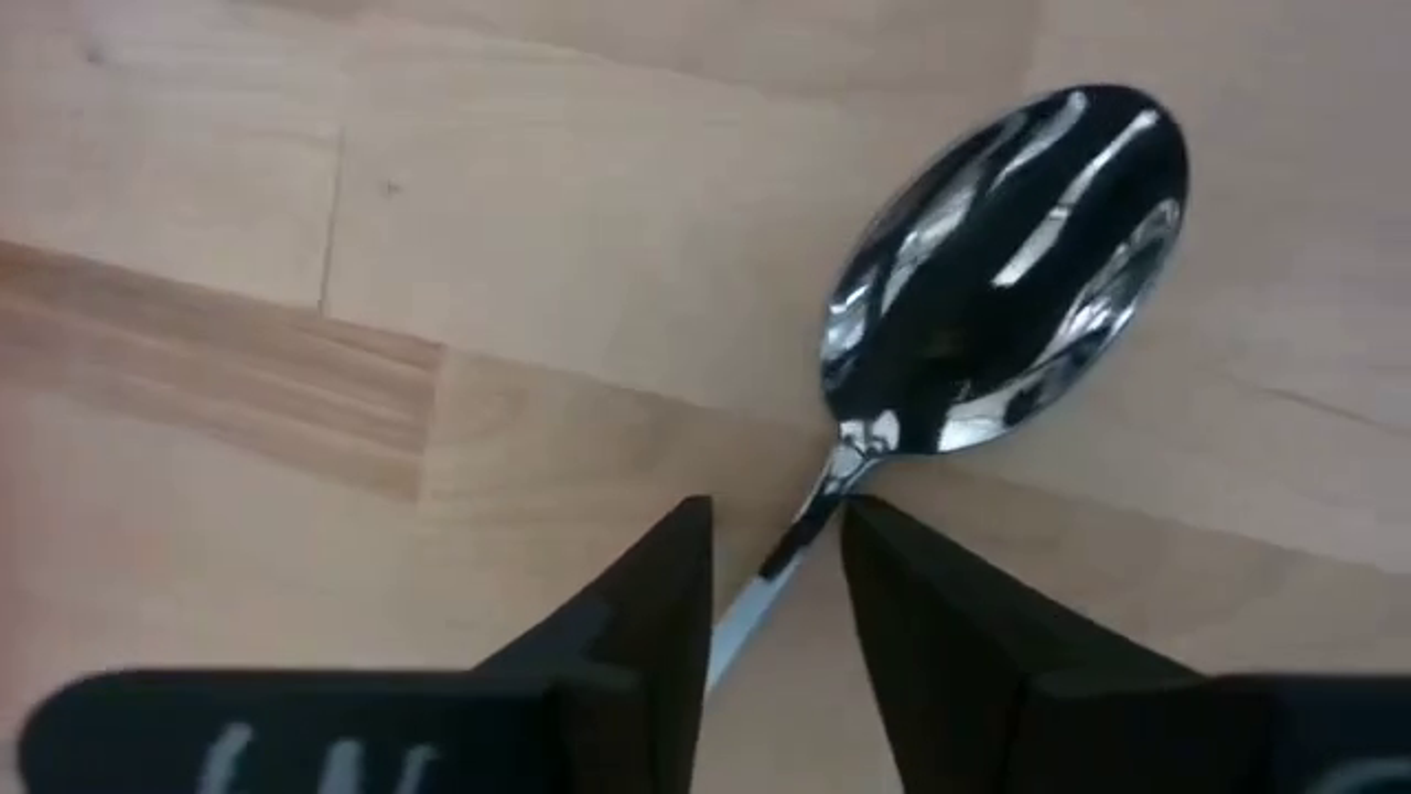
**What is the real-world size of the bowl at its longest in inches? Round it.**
2 in

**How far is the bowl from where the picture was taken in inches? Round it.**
4 in

